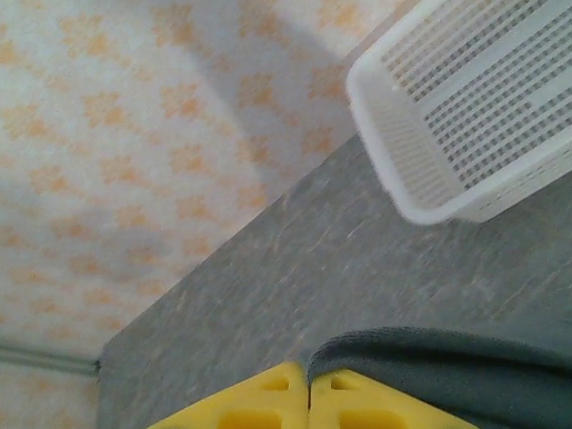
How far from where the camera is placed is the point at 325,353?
0.089 m

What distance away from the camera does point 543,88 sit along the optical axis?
1.457 ft

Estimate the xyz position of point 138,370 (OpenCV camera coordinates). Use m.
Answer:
(-0.266, 0.282, 0.793)

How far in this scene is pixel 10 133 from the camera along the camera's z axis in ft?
1.807

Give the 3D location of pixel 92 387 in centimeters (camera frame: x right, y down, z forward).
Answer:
(-41.5, 37.2, 95.0)

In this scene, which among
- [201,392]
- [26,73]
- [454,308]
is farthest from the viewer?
[201,392]

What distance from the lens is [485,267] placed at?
16.44 inches

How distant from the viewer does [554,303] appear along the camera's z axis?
36.1 cm

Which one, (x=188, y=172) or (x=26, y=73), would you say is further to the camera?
(x=188, y=172)

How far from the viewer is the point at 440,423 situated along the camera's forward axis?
6.4 centimetres

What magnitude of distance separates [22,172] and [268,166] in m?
0.329

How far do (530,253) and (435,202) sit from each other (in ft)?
0.325

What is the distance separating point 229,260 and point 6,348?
49.0 centimetres

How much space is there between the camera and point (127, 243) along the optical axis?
0.724 metres

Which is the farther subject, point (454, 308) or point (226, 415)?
point (454, 308)

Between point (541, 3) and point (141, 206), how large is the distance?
0.591 metres

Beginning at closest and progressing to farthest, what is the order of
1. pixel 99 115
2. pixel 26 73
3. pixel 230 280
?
pixel 26 73 < pixel 99 115 < pixel 230 280

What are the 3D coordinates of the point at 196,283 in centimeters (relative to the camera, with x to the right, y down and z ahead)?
(-15.8, 12.3, 77.4)

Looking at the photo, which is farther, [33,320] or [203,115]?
[33,320]

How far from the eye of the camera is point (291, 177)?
67.9 cm

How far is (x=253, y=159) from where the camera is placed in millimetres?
642

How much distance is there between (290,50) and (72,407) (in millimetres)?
823

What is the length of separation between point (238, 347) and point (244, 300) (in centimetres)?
6.9
